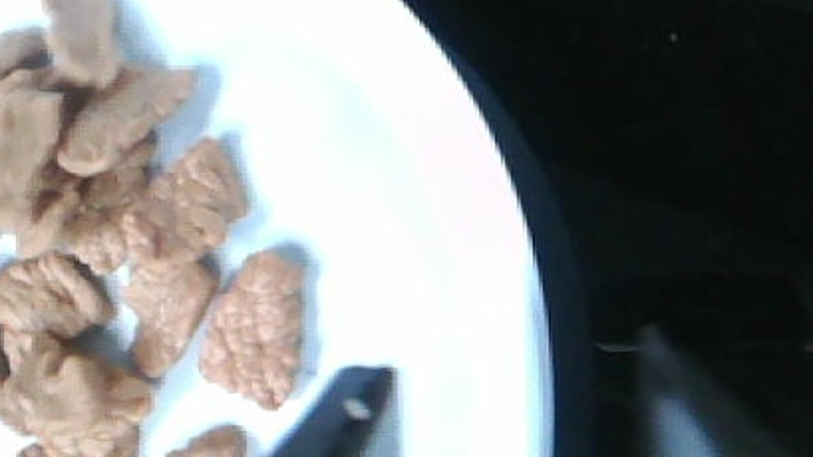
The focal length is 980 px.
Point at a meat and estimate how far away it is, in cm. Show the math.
Position in the image: (44, 289)
Edges: (44, 330), (56, 255)
Apparent size = √((56 - 44)² + (330 - 255)²) = 76 px
Actual size ≈ 1.3 cm
Depth = focal length × actual size / apparent size = 980 × 1.3 / 76 = 16.8 cm
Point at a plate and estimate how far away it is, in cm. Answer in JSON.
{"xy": [442, 187], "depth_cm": 14.2}
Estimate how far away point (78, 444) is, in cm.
17.5
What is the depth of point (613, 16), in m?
0.168
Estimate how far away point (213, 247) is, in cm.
17.4
